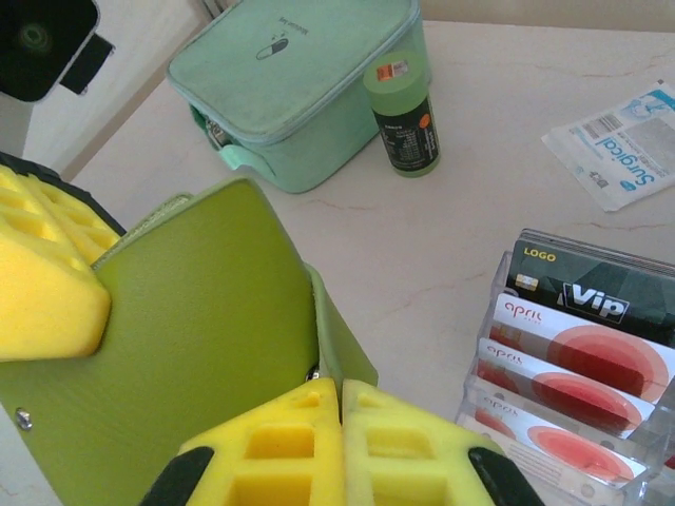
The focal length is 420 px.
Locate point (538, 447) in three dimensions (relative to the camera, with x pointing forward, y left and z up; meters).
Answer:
(0.258, -0.127, -0.122)

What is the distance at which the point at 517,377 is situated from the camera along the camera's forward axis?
0.25m

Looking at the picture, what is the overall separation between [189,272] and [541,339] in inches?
8.14

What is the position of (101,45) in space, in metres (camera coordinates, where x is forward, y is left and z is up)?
(0.146, 0.083, 0.074)

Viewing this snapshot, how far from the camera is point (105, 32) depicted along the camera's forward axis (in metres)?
0.64

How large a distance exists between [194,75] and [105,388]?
45.6 cm

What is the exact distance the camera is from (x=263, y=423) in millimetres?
72

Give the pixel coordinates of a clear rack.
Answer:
(477, 401)

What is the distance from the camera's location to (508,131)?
0.40m

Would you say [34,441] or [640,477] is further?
[640,477]

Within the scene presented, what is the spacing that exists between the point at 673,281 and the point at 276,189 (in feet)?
1.19

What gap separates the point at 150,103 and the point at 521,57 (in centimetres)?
53.6

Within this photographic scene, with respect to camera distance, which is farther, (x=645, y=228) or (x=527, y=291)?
(x=645, y=228)

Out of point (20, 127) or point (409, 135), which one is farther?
point (409, 135)

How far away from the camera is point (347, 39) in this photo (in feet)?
1.32

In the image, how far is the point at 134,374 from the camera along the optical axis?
9.3 centimetres

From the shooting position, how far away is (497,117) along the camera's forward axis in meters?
0.41

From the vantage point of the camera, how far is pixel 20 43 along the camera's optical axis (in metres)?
0.13
